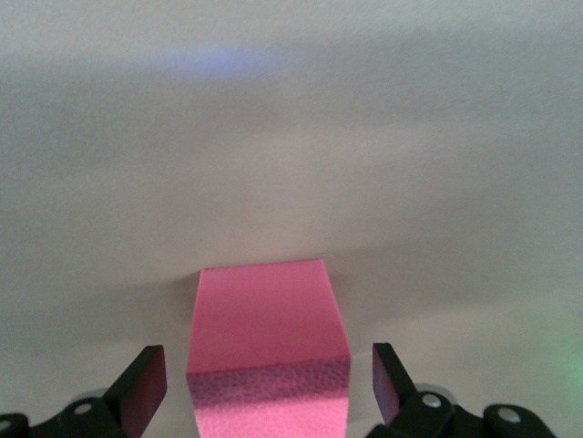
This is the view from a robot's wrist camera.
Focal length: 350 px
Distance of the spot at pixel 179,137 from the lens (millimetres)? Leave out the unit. 140
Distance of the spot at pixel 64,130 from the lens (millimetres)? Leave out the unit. 133
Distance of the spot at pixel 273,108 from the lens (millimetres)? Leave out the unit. 139
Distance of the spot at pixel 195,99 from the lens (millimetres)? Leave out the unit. 134
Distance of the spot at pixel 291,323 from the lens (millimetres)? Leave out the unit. 140
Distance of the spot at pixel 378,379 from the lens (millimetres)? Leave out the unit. 138
